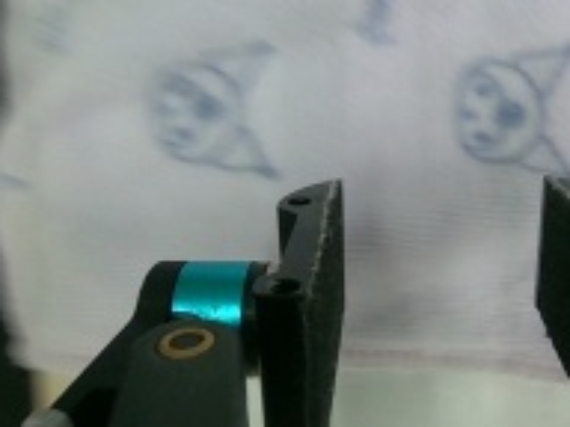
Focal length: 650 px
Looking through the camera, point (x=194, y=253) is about 13.3 cm away.
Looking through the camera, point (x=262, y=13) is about 13.8 cm away.
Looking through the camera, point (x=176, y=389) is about 6.6 cm away.
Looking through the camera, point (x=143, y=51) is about 14.3 cm away.
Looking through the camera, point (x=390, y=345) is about 12.9 cm away.
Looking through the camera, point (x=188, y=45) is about 14.1 cm away.
